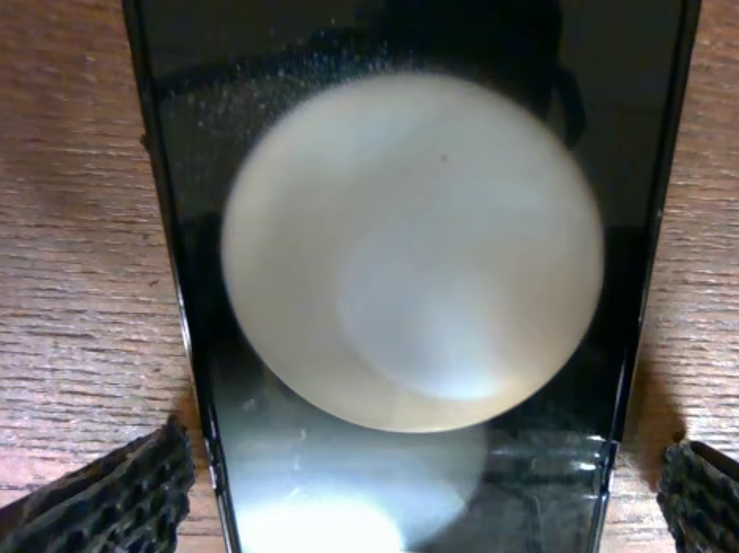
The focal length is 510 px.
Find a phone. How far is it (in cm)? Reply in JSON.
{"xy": [485, 495], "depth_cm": 9.9}
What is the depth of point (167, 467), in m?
0.087
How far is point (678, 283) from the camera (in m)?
0.085
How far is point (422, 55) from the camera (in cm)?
7.1
